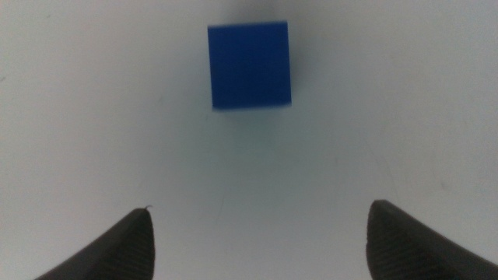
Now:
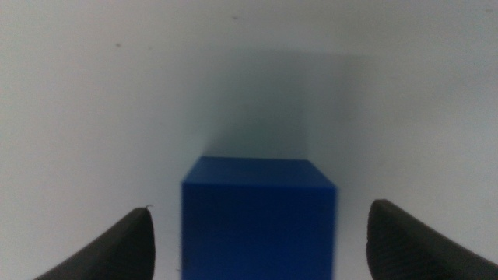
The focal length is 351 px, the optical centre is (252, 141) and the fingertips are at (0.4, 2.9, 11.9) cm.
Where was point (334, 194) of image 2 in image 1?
[286, 28]
